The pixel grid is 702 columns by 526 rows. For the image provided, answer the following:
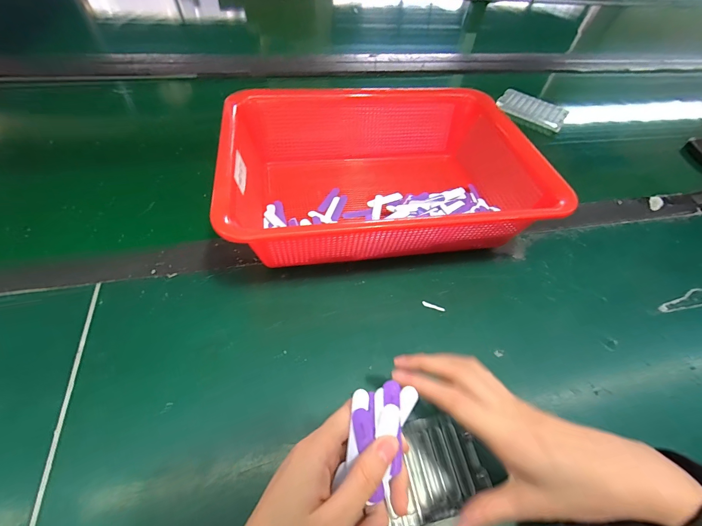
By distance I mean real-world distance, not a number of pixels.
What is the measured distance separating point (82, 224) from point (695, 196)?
2.945ft

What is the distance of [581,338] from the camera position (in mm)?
353

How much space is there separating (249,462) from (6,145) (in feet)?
1.949

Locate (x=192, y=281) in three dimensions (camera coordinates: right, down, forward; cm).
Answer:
(-17.1, 2.0, 34.7)

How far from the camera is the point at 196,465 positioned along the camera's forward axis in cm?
25.5

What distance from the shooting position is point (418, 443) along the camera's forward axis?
268mm

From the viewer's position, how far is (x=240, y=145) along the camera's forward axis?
0.418 m

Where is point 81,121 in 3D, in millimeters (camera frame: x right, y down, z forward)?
(-441, -232, 527)

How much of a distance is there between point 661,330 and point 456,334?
0.246 meters

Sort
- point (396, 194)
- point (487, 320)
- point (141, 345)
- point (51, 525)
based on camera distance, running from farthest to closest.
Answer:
point (396, 194), point (487, 320), point (141, 345), point (51, 525)

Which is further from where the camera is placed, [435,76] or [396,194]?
[435,76]

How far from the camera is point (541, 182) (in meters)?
0.370

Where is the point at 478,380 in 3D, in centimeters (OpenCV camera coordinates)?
(8.8, 8.2, 22.4)

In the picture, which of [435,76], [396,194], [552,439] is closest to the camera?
[552,439]

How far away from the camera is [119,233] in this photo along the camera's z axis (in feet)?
1.273

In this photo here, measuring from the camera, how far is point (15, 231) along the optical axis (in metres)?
0.387

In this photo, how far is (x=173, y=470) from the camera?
0.252 m

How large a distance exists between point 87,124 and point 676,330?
0.875 metres

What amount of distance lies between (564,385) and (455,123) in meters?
0.385

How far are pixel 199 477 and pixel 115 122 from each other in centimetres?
55.9

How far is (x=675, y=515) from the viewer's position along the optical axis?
0.175 meters

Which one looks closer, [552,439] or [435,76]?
[552,439]
